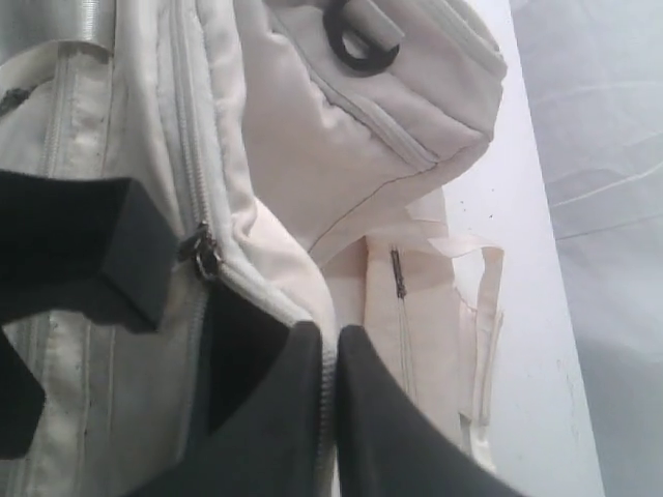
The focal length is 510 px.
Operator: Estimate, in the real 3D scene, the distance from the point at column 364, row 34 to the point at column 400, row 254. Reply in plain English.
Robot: Best guess: 7.7 inches.
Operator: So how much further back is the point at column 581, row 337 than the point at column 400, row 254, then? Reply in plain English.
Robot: Something like 10.6 inches.
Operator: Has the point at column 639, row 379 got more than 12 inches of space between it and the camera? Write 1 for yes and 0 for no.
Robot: 1
